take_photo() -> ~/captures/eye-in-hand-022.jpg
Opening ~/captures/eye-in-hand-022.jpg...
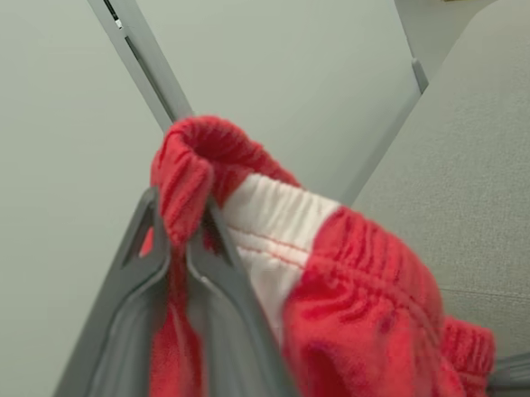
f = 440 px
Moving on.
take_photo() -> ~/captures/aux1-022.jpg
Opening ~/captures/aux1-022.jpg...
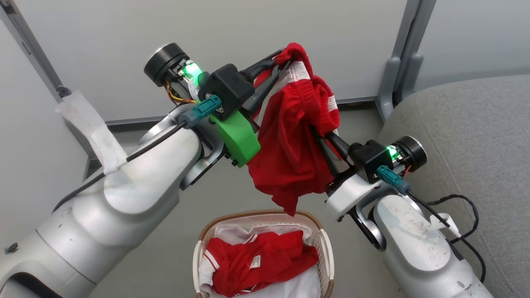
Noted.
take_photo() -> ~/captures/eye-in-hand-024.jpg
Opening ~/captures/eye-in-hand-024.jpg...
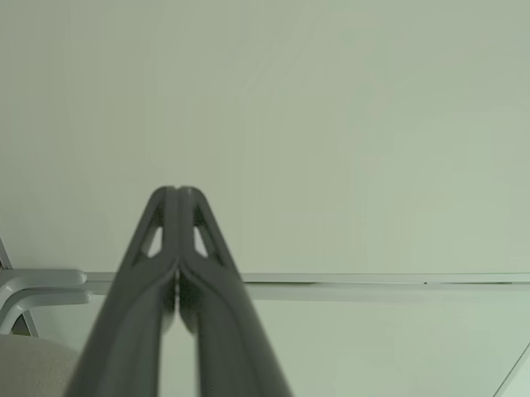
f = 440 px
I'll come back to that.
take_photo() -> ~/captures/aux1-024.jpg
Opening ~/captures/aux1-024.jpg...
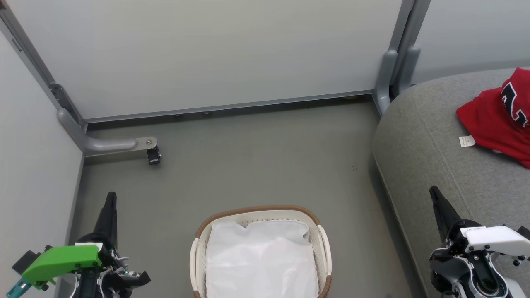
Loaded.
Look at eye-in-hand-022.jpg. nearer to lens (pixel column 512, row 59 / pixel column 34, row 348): pixel column 34, row 348
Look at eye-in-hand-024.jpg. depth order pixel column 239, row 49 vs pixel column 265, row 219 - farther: pixel column 265, row 219
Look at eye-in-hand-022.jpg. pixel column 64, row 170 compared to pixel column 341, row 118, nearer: pixel column 64, row 170
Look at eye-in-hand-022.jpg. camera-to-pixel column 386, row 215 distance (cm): 68.7
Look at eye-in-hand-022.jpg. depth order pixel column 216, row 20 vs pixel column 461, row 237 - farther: pixel column 216, row 20
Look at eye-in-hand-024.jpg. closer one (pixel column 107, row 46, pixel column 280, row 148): pixel column 107, row 46
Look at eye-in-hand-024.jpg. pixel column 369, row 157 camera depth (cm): 78.2
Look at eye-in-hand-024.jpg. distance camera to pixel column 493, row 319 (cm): 103.4
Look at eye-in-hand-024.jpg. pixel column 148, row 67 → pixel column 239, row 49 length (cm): 14.2
